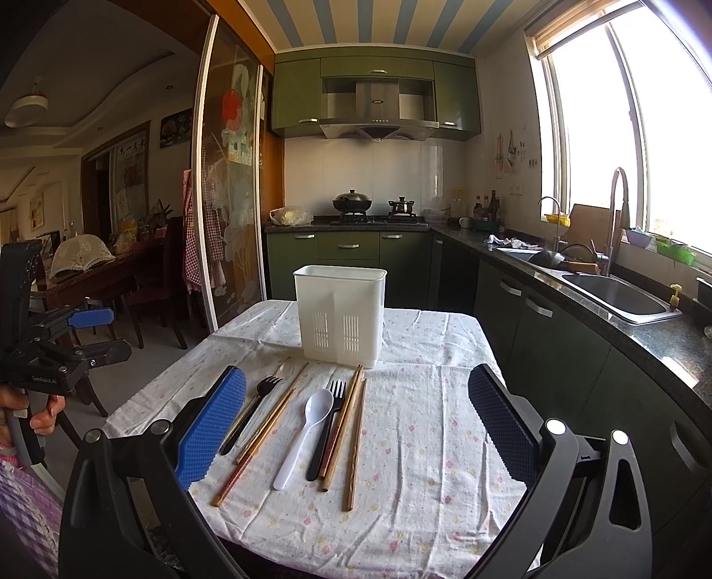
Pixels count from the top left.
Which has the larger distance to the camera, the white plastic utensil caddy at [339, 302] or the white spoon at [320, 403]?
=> The white plastic utensil caddy.
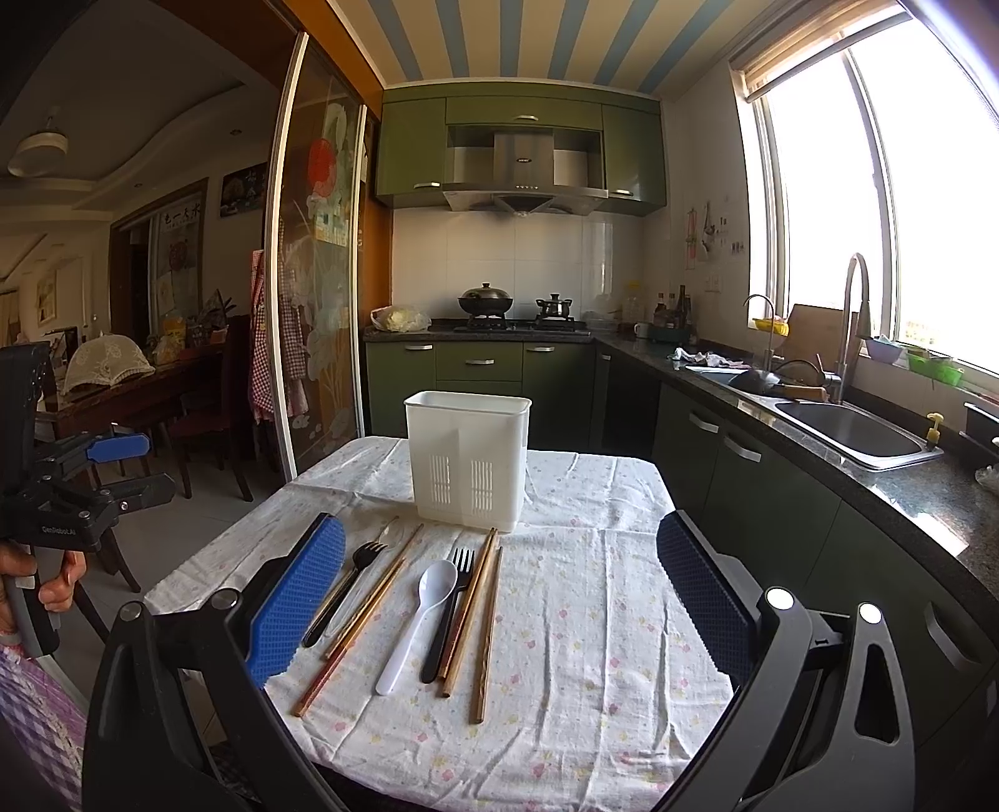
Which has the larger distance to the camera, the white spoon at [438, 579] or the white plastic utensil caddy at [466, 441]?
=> The white plastic utensil caddy.
